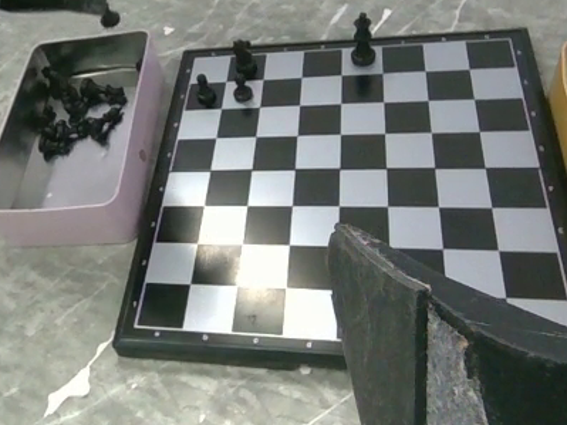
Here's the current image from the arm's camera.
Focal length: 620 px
Is the point at (509, 363) more than 2 in from where the picture was taken?
A) No
B) Yes
B
Between the point at (125, 252) and the point at (441, 378), which is at greater depth?
A) the point at (441, 378)
B) the point at (125, 252)
B
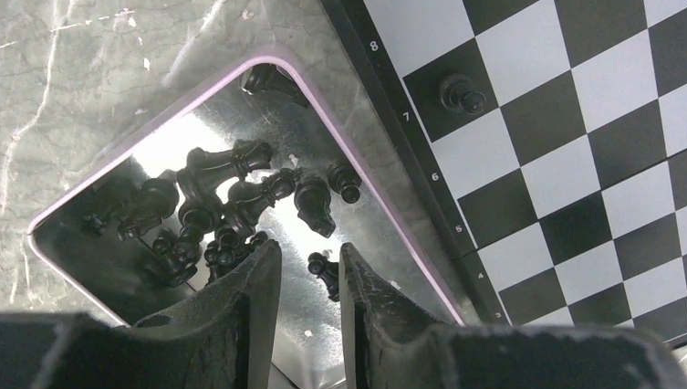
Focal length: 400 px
Is the point at (176, 286) more than 5.2 in from where the picture was taken?
A) No
B) Yes
B
Between the point at (326, 337) and the point at (132, 281), which is at greater depth?
A) the point at (132, 281)
B) the point at (326, 337)
B
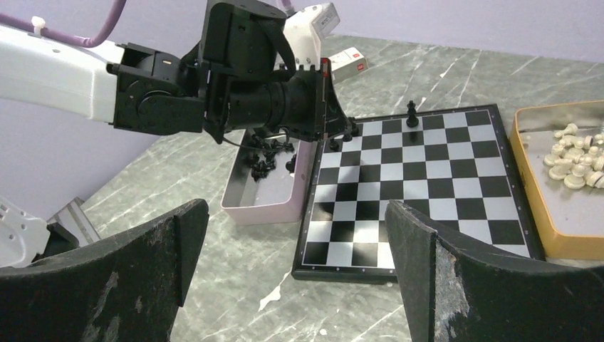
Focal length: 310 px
Is the point at (92, 55) more than 17 in from where the picture was taken?
A) Yes
B) No
B
Between the point at (224, 233) and the point at (279, 83), which is at greater depth?
A) the point at (279, 83)
B) the point at (224, 233)
B
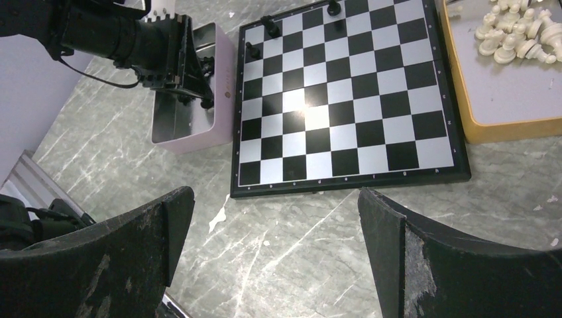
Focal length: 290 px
Is the point at (285, 259) more than 30 in from where the picture was taken?
A) No
B) Yes
A
Between the point at (178, 81) and the point at (45, 219), which is at greater depth?
A) the point at (178, 81)
B) the point at (45, 219)
B
